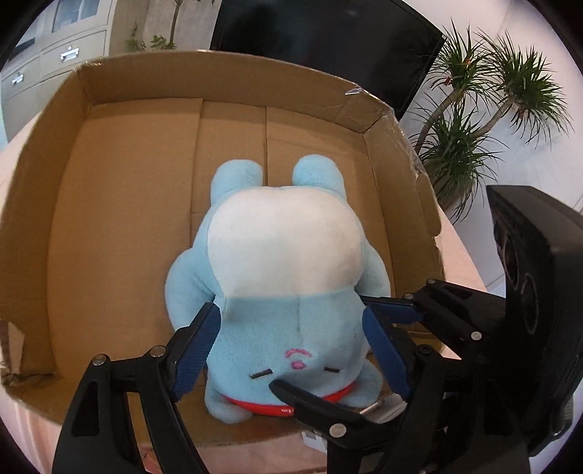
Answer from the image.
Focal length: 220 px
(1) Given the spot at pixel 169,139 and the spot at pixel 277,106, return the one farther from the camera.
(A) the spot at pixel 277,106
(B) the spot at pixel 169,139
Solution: A
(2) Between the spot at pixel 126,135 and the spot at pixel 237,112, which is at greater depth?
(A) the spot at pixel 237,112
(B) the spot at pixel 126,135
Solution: A
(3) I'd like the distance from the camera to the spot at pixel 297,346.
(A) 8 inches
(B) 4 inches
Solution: B
